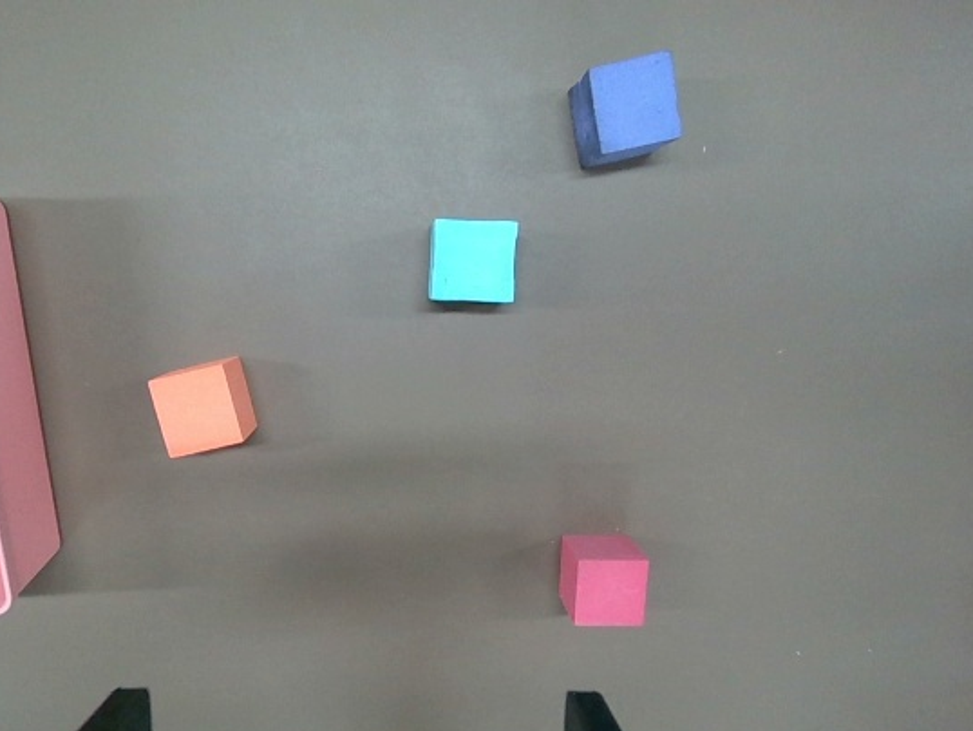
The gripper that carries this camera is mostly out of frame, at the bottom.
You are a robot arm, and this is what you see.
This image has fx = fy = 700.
distance left right from fingers to the orange foam cube? Answer in m. Roughly is fine.
left by 0.14
Give the vertical distance between the gripper's pointing direction and the orange foam cube in the hand-mounted camera view. Answer in m. Roughly is fine.
up by 0.06
How much more must the gripper move forward for its fingers to be level with the orange foam cube? Answer in m. Roughly is fine. Leave out the unit.
0.38
